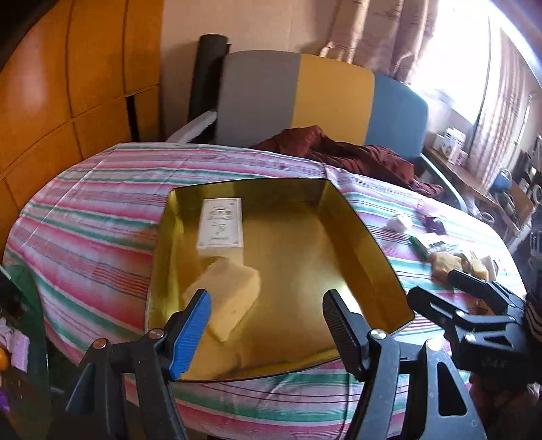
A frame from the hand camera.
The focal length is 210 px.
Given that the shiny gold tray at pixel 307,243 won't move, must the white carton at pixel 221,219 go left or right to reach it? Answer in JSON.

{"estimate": "right"}

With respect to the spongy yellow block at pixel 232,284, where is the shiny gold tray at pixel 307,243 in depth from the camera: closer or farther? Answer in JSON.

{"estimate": "farther"}

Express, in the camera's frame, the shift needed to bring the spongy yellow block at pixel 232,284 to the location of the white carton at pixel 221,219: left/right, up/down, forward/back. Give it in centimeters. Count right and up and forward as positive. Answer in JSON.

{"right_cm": -2.4, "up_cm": 6.8, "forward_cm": 6.1}

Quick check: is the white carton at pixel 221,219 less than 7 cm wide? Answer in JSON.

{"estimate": true}

